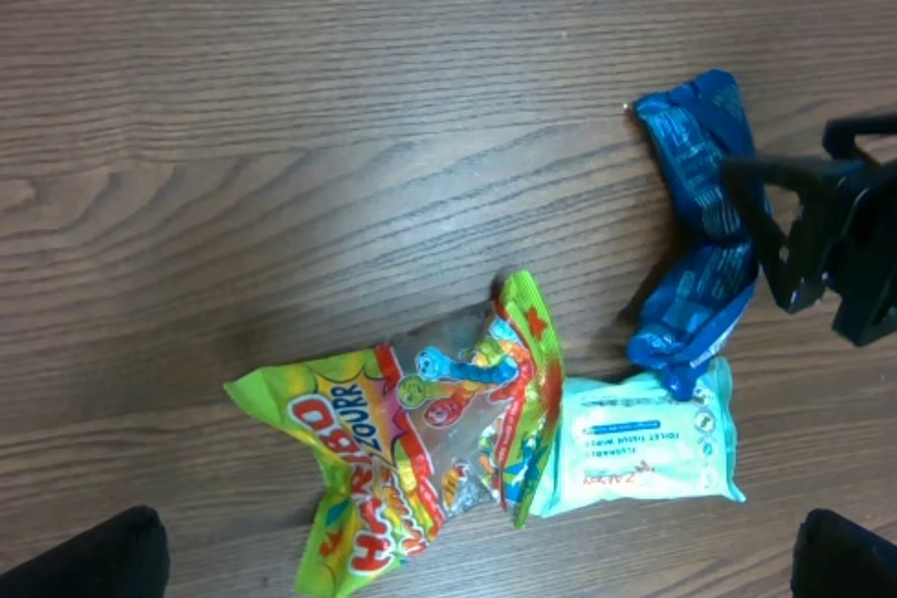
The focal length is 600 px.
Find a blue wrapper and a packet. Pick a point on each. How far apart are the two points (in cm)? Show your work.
Blue wrapper: pixel (692, 116), depth ~ 31.8 cm
Packet: pixel (646, 442), depth ~ 33.3 cm
Gap across the image ~ 17.9 cm
Depth gap = 33.3 - 31.8 = 1.5 cm
Total distance = sqrt(gap across the image**2 + depth gap**2) = sqrt(17.9**2 + 1.5**2) = 18.0 cm
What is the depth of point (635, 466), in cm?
33.2
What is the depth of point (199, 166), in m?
0.300
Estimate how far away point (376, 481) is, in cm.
28.9
